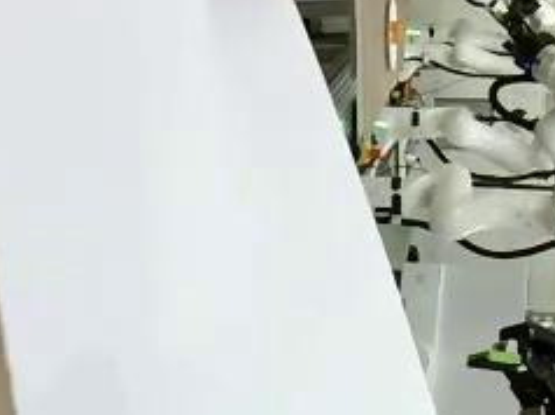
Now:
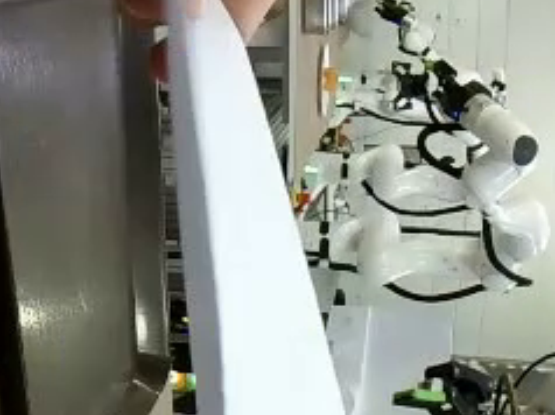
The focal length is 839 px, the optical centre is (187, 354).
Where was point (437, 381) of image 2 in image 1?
[512, 342]
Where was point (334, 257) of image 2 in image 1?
[406, 213]
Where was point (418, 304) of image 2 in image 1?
[492, 260]
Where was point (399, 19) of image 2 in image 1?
out of view
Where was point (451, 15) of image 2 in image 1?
out of view
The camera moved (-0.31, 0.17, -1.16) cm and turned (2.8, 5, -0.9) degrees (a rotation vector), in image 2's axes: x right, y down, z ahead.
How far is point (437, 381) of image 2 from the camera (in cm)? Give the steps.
Same point in image 1: (512, 342)
Lens distortion: too large to triangulate
Depth ≈ 61.0 cm
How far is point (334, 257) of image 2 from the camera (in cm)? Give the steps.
Same point in image 1: (406, 213)
Lens distortion: too large to triangulate
Depth ≈ 237.8 cm
